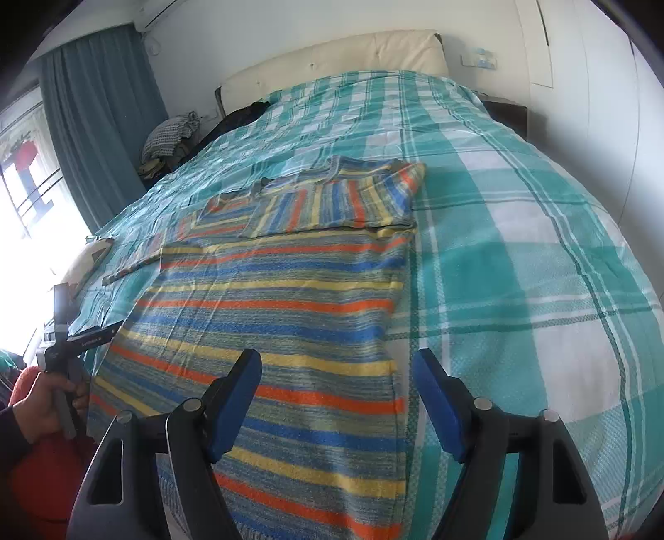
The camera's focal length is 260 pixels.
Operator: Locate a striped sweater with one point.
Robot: (291, 299)
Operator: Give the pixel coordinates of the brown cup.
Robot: No brown cup in view, so I can't say.
